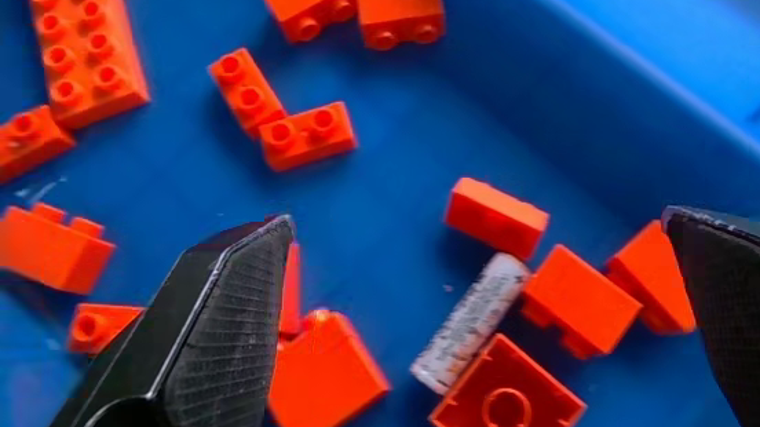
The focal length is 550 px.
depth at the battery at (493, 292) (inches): 6.3
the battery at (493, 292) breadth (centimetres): 1.3
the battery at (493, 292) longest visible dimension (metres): 0.044
